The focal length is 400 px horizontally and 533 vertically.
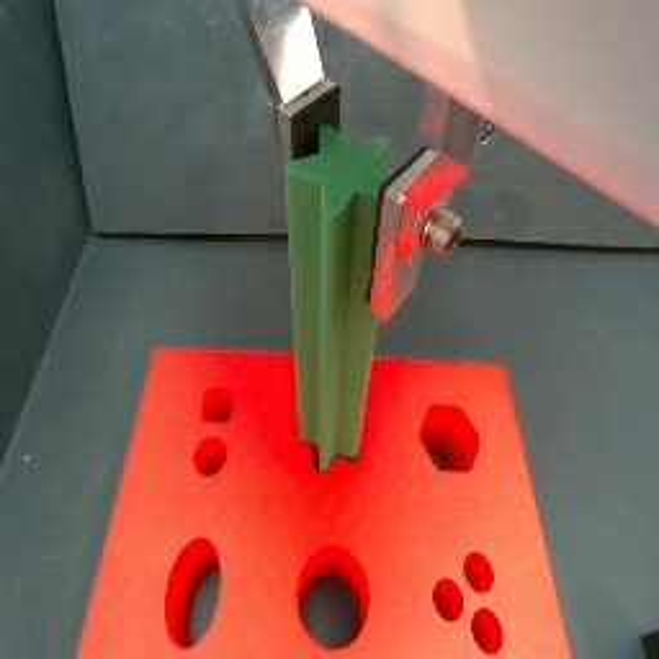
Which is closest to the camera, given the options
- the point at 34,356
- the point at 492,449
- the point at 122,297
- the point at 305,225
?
the point at 305,225

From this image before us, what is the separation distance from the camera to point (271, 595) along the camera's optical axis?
198 millimetres

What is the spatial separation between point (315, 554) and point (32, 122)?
33.1 centimetres

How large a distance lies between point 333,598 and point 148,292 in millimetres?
244

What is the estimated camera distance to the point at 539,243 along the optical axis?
39.4 centimetres

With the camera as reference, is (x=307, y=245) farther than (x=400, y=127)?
No

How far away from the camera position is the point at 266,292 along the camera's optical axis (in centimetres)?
35.5

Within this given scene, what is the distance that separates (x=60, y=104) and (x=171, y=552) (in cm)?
31.9

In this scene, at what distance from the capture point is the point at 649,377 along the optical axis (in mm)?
325

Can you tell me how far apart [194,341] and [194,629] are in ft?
0.528

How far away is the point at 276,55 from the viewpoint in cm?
12.2

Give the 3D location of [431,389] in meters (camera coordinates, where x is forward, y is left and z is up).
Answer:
(0.256, -0.069, -0.027)

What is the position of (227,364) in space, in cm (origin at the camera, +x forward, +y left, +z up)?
(26.0, 6.1, -1.5)

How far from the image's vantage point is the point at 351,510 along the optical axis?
21.9 cm

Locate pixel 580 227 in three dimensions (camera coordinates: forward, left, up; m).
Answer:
(0.386, -0.250, 0.076)

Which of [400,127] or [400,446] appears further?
[400,127]

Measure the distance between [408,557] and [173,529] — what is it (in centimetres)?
12.3

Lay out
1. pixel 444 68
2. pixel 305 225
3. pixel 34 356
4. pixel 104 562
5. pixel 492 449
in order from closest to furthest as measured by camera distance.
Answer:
pixel 444 68 < pixel 305 225 < pixel 104 562 < pixel 492 449 < pixel 34 356

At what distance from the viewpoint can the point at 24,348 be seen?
11.79 inches

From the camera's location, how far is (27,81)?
0.316m

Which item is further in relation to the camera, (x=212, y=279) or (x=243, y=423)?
(x=212, y=279)

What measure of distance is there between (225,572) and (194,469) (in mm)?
47

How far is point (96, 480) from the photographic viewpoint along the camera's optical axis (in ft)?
0.893
